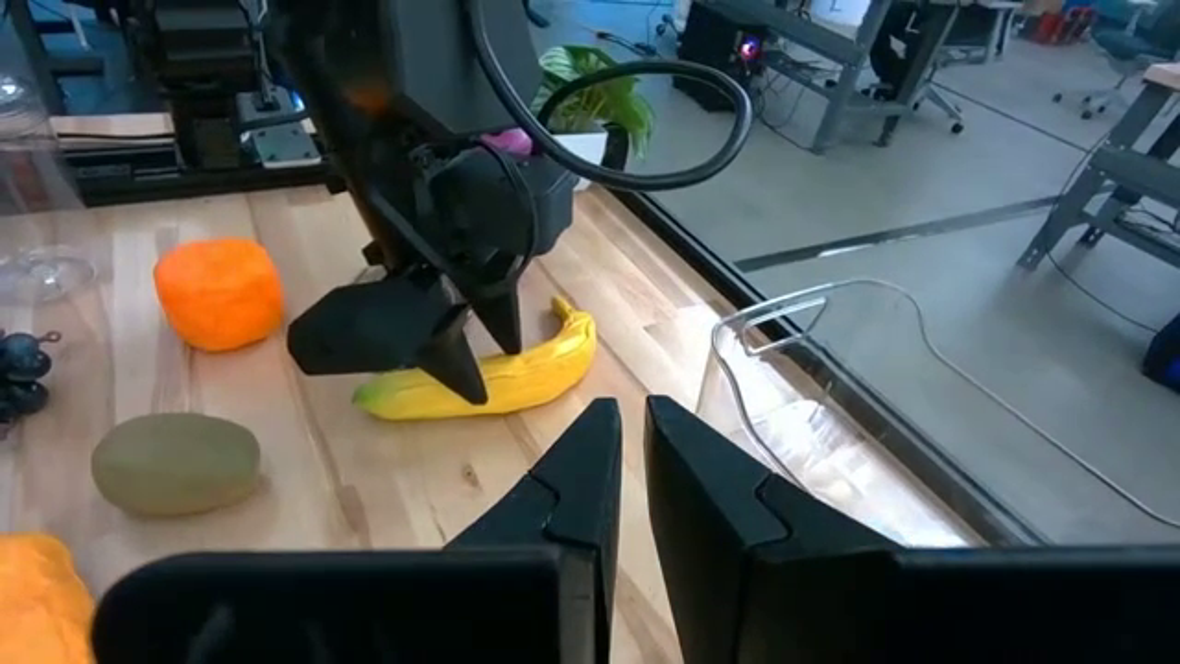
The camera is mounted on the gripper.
[request] Which direction of camera yaw, left or right, would take the green fruit at (174, 462) farther from the middle of the image?
[reply] right
[request] For a person facing the camera, which one is on their left, the green fruit at (174, 462) or the banana?
[reply] the banana
